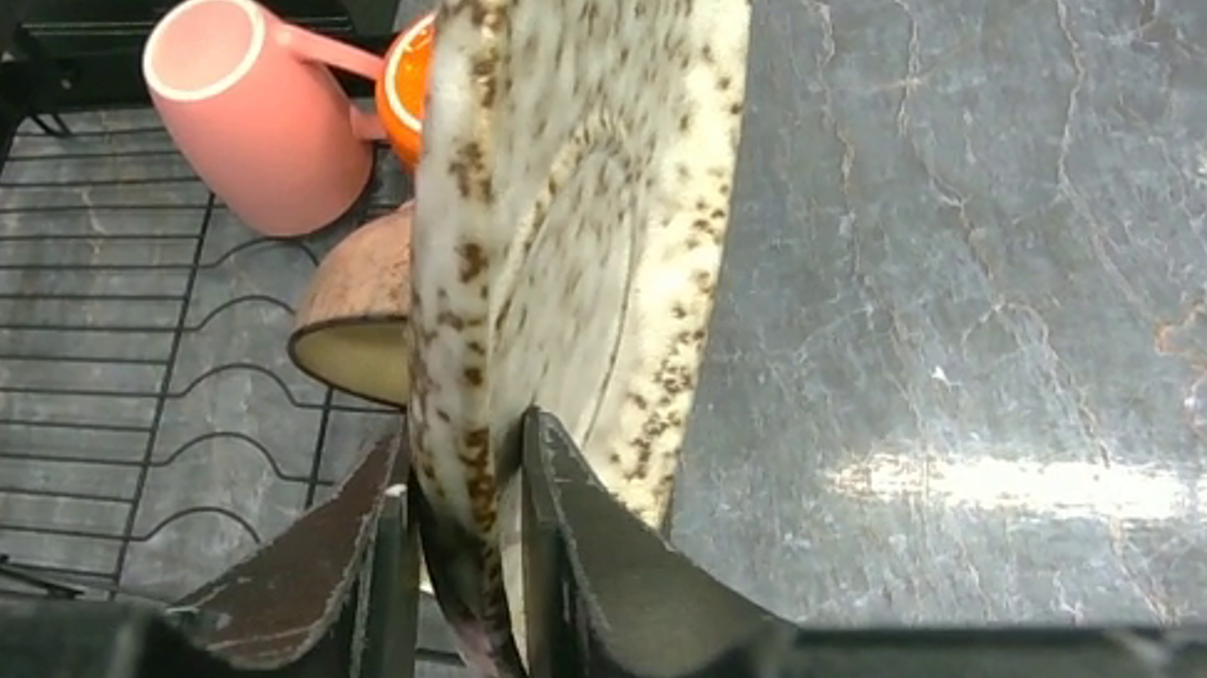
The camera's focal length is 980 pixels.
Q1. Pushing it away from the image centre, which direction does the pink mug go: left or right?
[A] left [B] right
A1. [A] left

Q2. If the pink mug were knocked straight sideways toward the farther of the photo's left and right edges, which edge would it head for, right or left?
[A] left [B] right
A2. [B] right

